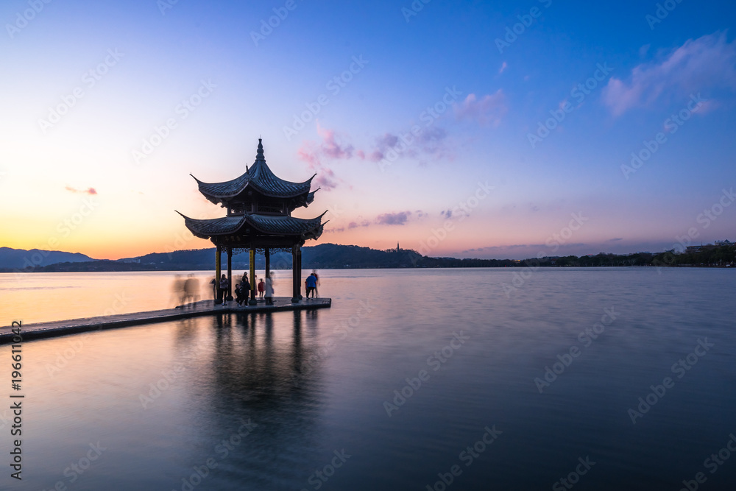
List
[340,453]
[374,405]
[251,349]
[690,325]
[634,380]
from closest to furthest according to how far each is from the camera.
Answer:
1. [340,453]
2. [374,405]
3. [634,380]
4. [251,349]
5. [690,325]

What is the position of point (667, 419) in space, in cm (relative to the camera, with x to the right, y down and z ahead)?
(542, 314, 747)

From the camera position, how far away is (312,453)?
19.0ft

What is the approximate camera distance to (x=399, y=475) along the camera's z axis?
5.25 m

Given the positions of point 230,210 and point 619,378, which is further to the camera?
point 230,210

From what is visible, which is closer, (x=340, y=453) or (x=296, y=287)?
(x=340, y=453)

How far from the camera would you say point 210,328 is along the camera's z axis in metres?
16.6

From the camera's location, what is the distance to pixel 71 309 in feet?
96.1

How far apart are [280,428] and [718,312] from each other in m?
29.6

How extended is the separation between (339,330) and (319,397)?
873 centimetres

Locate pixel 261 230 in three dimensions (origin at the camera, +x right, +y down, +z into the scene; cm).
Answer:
(-544, -75, 2116)

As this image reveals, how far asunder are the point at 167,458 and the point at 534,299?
110 feet

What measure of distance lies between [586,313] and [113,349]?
2424 cm

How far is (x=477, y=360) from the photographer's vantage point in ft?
40.4

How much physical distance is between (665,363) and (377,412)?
9.60 meters

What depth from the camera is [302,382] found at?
9258mm

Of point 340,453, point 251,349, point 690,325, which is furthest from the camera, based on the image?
point 690,325

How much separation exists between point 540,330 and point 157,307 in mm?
24996

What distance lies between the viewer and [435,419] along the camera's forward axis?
722cm

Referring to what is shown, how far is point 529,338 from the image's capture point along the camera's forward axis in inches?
632

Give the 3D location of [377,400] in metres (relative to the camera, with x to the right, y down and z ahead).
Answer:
(0.18, 3.09, 8.23)

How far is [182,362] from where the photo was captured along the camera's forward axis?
10945 millimetres

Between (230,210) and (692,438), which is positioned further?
(230,210)
